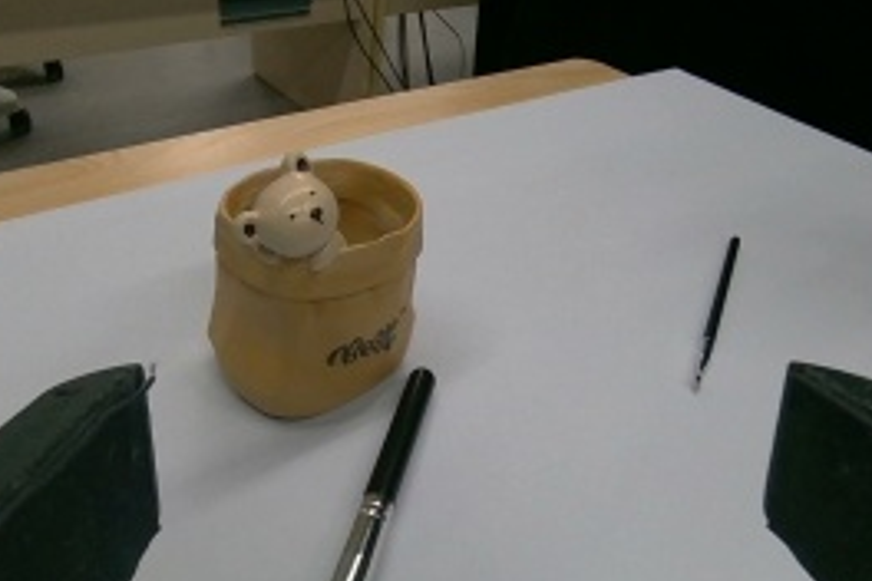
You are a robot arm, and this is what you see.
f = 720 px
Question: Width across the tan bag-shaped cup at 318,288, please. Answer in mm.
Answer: 74mm

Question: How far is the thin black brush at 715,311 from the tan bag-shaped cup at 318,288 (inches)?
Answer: 8.9in

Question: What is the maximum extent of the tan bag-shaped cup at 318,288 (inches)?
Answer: 4.1in

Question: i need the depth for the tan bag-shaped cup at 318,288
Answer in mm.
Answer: 249mm

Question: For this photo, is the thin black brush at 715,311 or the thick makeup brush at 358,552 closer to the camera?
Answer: The thick makeup brush

